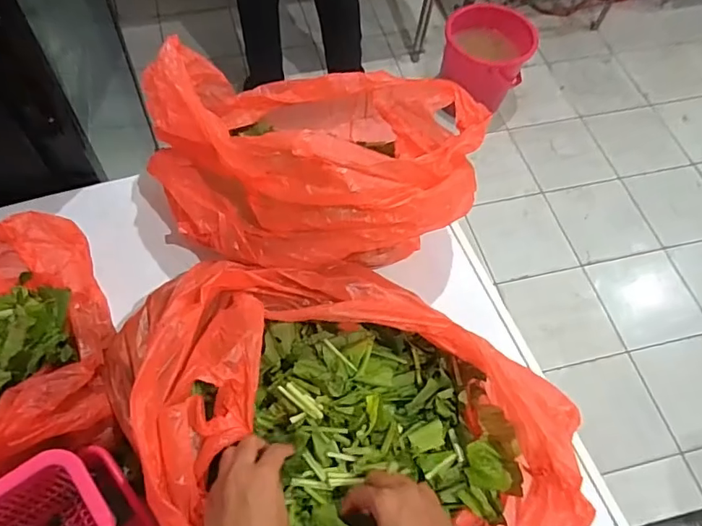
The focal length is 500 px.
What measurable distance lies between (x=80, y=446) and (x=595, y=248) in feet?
5.714

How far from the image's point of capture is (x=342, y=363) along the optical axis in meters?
0.514

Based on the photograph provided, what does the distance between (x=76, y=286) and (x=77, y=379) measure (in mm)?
130

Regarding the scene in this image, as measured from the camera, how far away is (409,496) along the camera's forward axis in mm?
415

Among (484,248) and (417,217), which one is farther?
(484,248)

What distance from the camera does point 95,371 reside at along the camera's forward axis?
19.11 inches

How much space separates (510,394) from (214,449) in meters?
0.277

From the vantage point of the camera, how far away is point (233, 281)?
518 millimetres

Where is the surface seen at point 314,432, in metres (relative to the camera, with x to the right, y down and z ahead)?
(-0.036, 0.167, 0.481)

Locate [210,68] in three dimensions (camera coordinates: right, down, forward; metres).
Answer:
(-0.178, -0.244, 0.639)

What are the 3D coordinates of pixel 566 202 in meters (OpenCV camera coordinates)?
(0.763, -0.209, 1.894)

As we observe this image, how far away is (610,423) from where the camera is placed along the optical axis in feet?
5.045

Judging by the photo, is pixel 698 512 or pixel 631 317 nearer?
pixel 698 512

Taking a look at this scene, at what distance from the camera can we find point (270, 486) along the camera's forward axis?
0.401 m

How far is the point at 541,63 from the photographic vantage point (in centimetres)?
228.4

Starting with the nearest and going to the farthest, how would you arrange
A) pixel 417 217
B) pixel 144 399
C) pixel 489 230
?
pixel 144 399, pixel 417 217, pixel 489 230

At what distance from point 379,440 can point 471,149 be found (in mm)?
332

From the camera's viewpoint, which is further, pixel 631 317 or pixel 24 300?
pixel 631 317

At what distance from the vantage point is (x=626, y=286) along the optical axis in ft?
5.819

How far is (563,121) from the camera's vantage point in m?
2.076

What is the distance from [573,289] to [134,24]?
6.700 ft

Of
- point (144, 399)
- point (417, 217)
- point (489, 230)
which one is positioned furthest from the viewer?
point (489, 230)

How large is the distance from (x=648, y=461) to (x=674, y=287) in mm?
615
